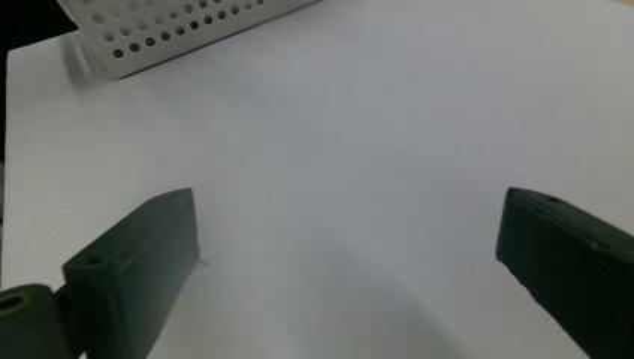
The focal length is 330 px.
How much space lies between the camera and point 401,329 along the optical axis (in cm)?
13.3

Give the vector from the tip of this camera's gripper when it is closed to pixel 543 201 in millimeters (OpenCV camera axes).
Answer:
(49, -3, -31)

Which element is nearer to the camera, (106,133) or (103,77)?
(106,133)

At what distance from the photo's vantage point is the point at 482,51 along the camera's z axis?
26.3cm

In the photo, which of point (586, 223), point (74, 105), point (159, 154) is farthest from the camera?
point (74, 105)

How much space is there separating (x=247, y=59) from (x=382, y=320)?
0.258m

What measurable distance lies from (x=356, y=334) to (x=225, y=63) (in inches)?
10.34

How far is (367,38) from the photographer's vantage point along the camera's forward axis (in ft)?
0.989

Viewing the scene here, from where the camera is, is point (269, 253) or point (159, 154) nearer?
point (269, 253)

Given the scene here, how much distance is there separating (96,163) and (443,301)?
0.783ft

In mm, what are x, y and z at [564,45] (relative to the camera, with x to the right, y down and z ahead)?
(197, -106, 255)

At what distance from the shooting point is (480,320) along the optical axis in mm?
131

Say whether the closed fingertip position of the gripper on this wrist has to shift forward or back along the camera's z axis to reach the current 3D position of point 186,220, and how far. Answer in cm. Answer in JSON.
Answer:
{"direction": "back", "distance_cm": 2.8}

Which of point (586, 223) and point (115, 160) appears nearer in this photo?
point (586, 223)

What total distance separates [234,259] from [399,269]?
0.269ft

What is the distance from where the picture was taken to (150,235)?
0.225 ft

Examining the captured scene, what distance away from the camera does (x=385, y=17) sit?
1.074ft

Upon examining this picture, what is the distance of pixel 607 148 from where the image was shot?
0.181 m

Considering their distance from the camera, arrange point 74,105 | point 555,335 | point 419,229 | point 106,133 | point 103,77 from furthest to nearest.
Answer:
point 103,77, point 74,105, point 106,133, point 419,229, point 555,335

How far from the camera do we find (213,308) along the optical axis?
0.149 metres

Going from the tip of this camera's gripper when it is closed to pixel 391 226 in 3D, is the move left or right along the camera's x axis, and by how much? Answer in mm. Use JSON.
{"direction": "right", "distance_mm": 29}

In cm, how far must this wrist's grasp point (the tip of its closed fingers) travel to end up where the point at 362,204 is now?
6.7

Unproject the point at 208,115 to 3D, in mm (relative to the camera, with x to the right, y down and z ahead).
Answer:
(-83, -50, 251)

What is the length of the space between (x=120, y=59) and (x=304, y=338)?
0.296 metres

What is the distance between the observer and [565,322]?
0.240ft

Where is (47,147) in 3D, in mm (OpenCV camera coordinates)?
(-210, -26, 252)

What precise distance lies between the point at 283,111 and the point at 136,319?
0.197 metres
